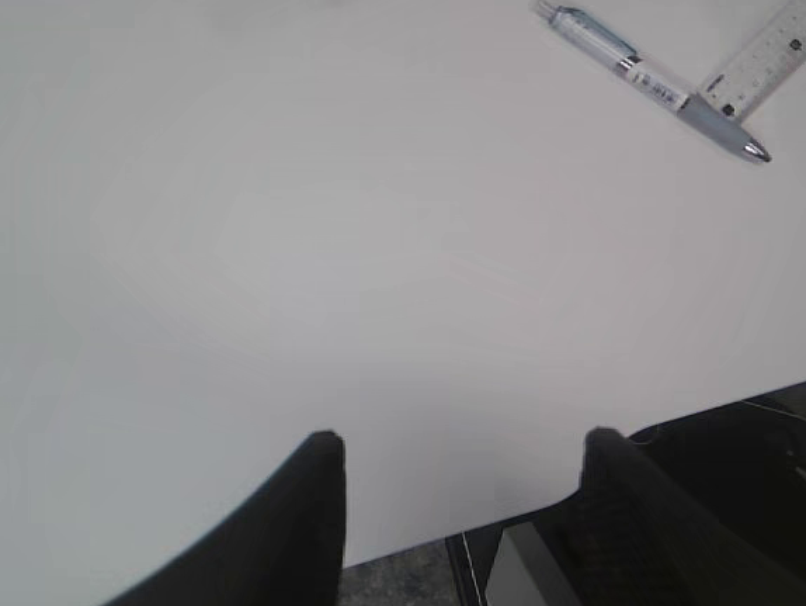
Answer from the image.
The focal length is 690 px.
Pick the item nearer the photo's left edge: the pen @ (646, 79) or the ruler @ (787, 41)?
the pen
If a cloth were dragged sideways across the view toward the left, which would be the final one it met, the pen @ (646, 79) or the ruler @ (787, 41)?
the pen
